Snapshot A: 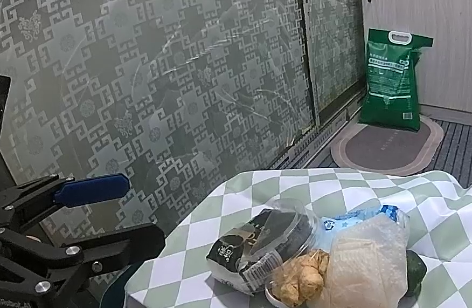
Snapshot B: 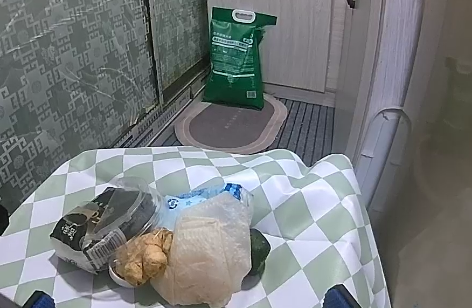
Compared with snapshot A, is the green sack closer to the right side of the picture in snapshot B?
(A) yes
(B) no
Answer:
(B)
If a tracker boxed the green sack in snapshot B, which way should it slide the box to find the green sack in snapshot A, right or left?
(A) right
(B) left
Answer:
(A)
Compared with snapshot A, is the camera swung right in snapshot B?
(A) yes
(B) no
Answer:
(A)
